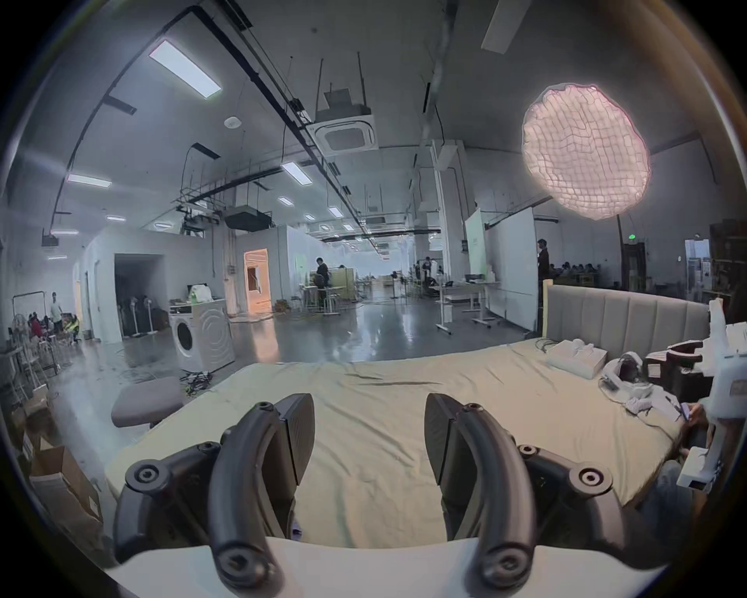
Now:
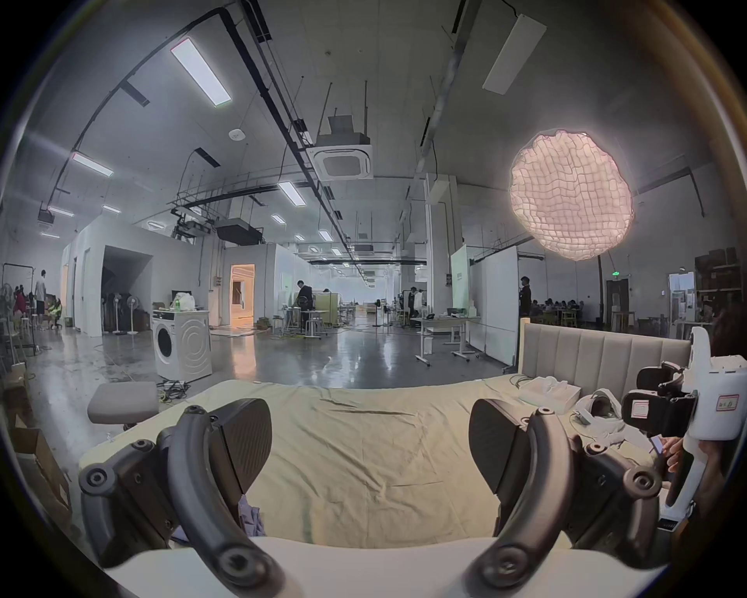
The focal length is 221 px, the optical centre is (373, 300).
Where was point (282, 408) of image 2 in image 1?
[308, 387]
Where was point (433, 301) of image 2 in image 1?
[450, 268]
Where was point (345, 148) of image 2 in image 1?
[346, 121]
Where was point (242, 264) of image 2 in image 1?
[254, 250]
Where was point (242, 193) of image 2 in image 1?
[246, 180]
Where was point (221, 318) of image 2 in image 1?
[239, 305]
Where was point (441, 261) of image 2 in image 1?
[455, 227]
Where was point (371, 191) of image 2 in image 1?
[377, 162]
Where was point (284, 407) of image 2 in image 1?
[310, 386]
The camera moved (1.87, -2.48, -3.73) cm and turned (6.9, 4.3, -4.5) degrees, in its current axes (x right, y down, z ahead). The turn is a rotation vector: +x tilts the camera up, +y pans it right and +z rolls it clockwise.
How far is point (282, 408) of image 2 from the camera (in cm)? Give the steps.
Match in image 1: (308, 387)
Lens distortion: too large to triangulate
Estimated depth ≈ 89.3 cm
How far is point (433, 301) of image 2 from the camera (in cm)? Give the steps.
Match in image 1: (450, 268)
Lens distortion: small
Corrected for the turn = (450, 268) rotated by (-6.9, -4.3, 4.5) degrees = (432, 301)
Shift in x = 432 − 433 = -1 px, too small to triangulate
Estimated depth ≈ 631.1 cm
